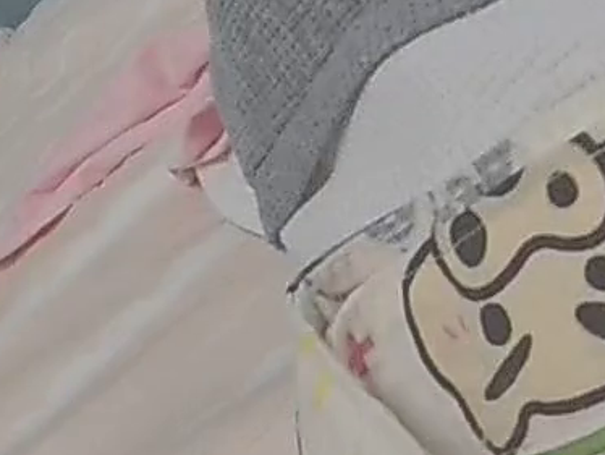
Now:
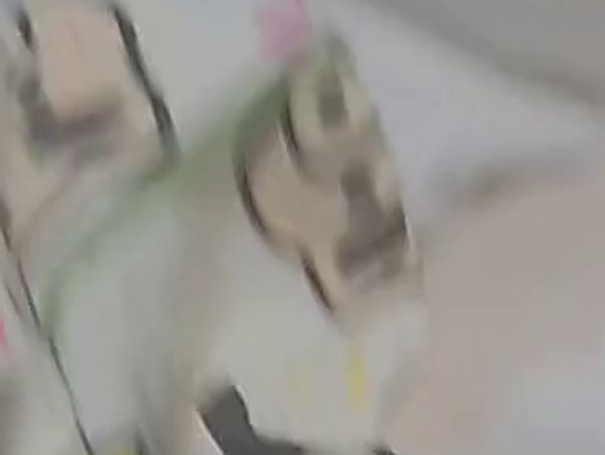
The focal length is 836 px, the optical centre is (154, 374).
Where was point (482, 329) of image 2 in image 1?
out of view
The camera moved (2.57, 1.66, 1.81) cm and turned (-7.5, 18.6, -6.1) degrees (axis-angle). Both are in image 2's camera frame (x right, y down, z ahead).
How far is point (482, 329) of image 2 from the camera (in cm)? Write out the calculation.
Match in image 1: out of view, so can't triangulate
Depth by eye ≈ 10.7 cm
